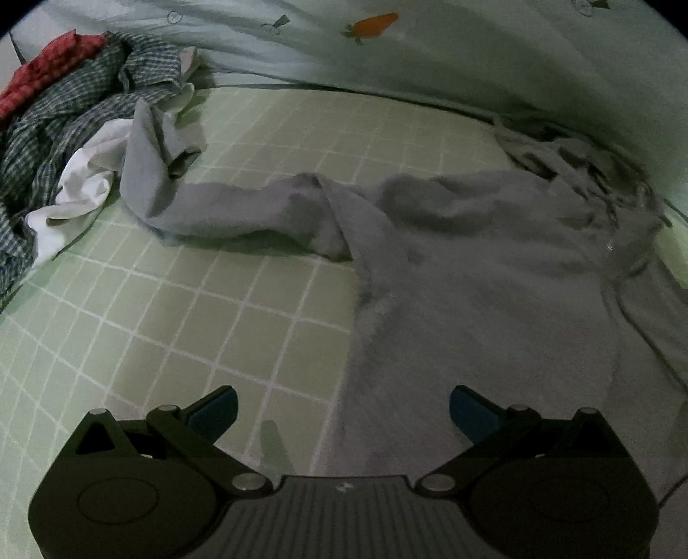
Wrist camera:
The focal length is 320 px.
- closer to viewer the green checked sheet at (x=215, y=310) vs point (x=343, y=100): The green checked sheet at (x=215, y=310).
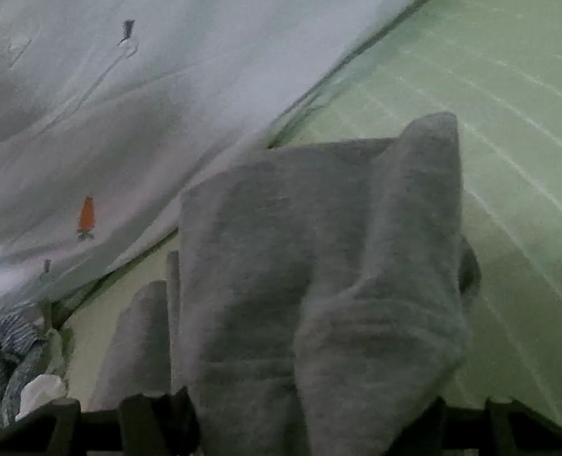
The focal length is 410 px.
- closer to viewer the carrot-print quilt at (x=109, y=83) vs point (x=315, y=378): Point (x=315, y=378).
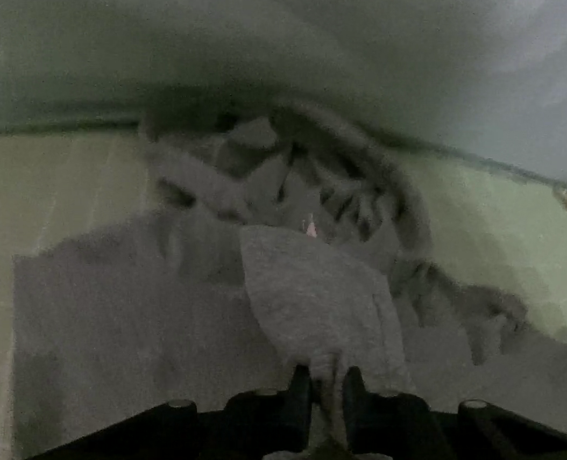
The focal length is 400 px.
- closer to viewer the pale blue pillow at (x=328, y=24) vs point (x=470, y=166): The pale blue pillow at (x=328, y=24).
